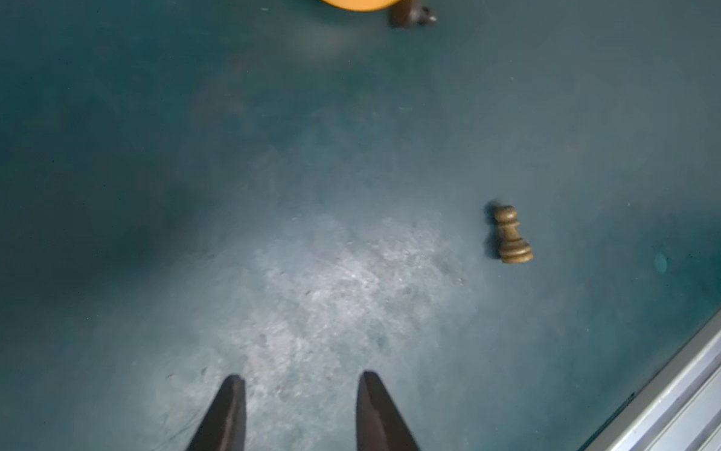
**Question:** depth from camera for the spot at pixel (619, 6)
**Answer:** 266 mm.

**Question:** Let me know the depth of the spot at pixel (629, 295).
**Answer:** 280 mm.

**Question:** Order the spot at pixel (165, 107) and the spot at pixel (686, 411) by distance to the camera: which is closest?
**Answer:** The spot at pixel (165, 107).

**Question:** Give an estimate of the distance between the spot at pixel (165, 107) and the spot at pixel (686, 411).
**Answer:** 351 mm.

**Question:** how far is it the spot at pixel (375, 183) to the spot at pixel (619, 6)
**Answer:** 198 mm.

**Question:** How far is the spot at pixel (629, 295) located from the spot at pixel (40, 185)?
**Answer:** 320 mm.

